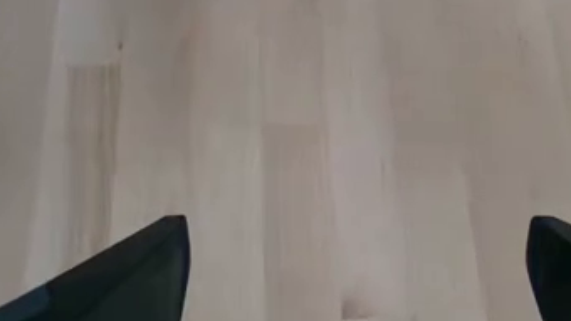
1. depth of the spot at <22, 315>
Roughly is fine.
7 cm
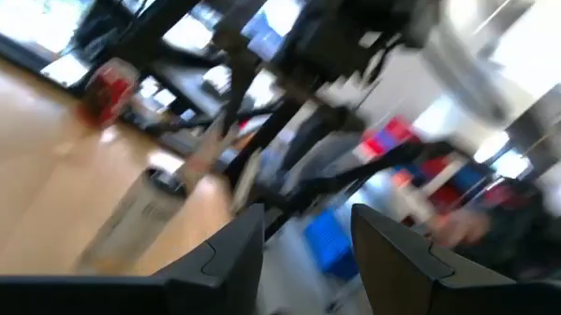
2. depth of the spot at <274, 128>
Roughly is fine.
75 cm
